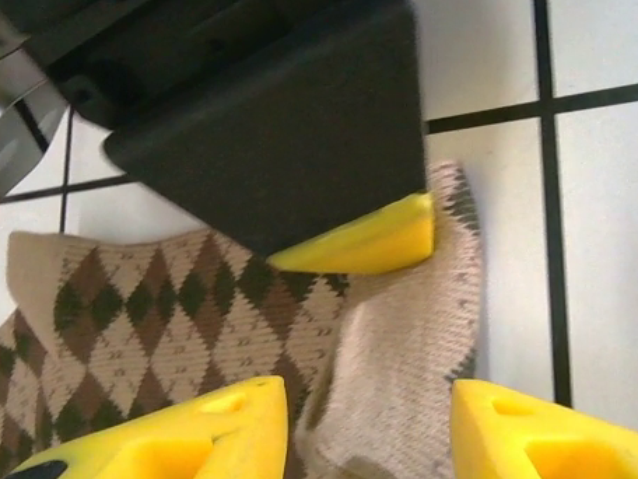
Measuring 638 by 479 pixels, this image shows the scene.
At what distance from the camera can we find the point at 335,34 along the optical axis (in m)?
0.077

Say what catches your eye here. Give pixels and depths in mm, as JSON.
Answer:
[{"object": "argyle sock", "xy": [125, 301], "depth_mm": 199}]

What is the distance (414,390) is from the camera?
0.444 feet

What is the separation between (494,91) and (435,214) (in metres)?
0.034

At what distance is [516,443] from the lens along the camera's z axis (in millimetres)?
69

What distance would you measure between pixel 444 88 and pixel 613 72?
0.135 ft

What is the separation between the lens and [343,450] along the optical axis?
0.468 feet

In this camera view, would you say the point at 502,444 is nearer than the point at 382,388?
Yes

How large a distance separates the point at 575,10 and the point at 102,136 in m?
0.183

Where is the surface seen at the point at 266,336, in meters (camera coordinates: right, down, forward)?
(-0.015, 0.027, 0.160)

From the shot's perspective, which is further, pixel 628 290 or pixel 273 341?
pixel 273 341

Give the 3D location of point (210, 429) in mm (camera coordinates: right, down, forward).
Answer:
(-14, 25, 75)

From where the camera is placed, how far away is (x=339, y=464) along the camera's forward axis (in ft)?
0.468

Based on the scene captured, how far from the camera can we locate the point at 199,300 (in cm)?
17.6

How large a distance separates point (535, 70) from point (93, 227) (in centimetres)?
17.8

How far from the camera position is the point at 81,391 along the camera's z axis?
208 mm

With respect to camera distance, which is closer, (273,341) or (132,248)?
(273,341)

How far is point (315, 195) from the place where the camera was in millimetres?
98
